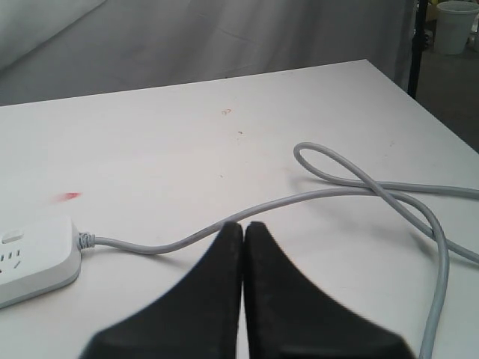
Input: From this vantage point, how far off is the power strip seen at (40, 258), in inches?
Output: About 12.4 in
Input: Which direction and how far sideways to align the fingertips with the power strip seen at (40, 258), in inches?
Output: Left 6.6 in
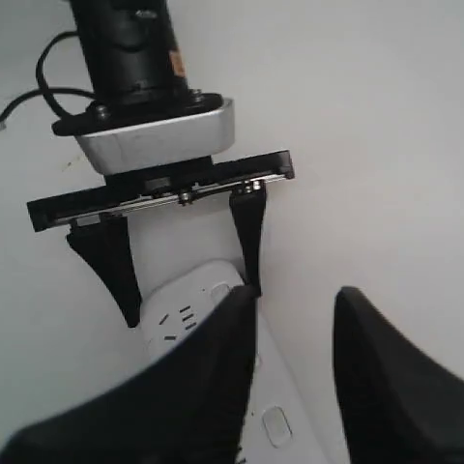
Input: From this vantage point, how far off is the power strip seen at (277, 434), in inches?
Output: About 10.2 in
